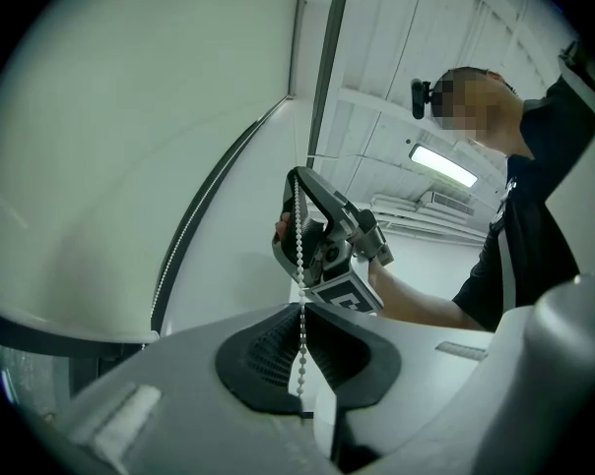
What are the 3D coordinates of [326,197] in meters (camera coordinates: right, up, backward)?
(0.035, 0.049, -0.175)

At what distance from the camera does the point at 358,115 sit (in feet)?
3.81

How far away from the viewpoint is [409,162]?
1.47m

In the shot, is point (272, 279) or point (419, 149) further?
point (419, 149)

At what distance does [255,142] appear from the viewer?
1.649 ft

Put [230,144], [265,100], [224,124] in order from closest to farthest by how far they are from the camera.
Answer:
[224,124] < [230,144] < [265,100]

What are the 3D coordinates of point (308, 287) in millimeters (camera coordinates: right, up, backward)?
(13, -57, -165)

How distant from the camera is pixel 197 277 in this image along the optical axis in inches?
9.94

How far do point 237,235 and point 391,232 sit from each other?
2.48 m

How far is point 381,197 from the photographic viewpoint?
1934 mm

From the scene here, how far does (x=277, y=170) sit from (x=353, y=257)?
368mm

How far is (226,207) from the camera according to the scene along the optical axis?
337 millimetres

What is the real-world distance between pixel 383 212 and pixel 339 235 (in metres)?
2.05

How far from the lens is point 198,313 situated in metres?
0.22

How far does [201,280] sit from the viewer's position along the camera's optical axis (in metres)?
0.25

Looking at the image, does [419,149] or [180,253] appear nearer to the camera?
[180,253]

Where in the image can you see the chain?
(302, 328)

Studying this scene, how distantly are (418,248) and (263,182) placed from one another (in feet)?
9.09
